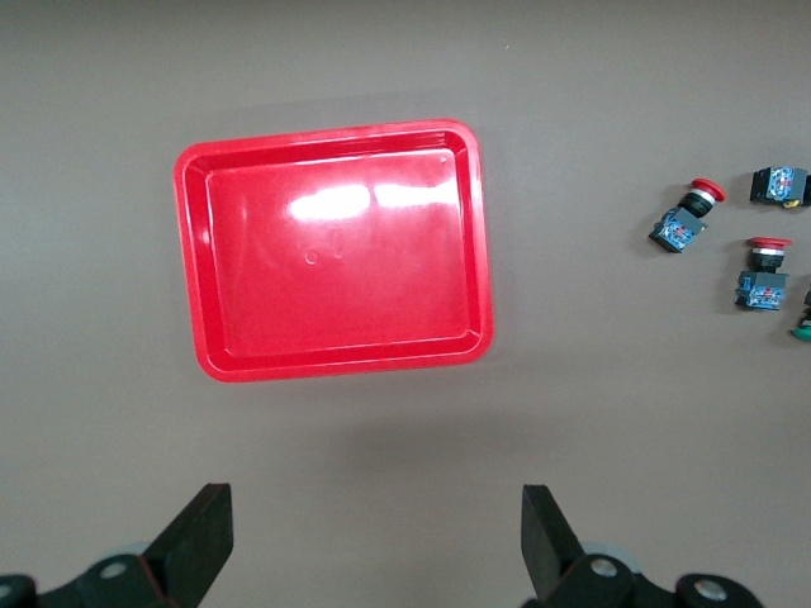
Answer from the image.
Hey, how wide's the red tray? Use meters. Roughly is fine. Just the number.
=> 0.33
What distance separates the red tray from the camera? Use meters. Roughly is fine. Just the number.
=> 0.51
